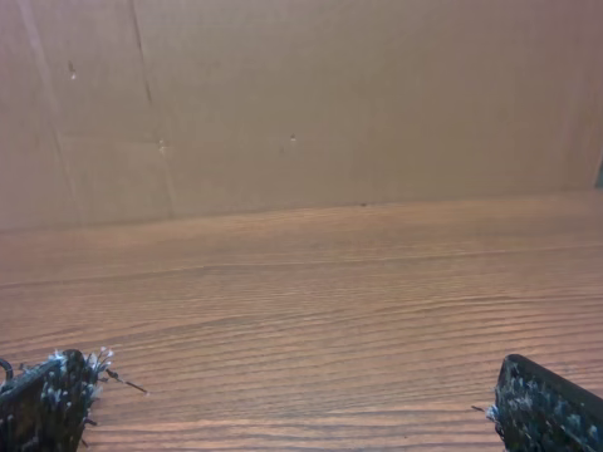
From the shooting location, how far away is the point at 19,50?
536mm

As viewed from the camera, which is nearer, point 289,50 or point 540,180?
point 289,50

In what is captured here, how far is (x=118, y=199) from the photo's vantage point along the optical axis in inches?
24.69

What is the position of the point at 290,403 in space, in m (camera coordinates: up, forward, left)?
(-0.135, 0.309, 0.008)

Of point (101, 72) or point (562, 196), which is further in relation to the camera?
point (562, 196)

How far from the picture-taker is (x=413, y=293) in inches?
16.66

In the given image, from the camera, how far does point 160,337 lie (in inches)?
15.28

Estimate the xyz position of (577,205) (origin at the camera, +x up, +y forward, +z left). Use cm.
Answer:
(3.0, 58.7, -40.0)

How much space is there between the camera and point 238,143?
23.50 inches

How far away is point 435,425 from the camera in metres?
0.285

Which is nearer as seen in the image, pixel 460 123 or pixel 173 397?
pixel 173 397

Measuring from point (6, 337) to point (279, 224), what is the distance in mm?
345

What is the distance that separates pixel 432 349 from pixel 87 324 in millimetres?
336

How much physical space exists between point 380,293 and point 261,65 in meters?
0.343

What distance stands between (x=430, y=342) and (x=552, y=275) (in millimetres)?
180

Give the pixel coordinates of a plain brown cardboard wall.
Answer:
[341, 102]

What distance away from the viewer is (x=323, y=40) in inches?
21.32

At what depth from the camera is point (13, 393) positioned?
71 millimetres
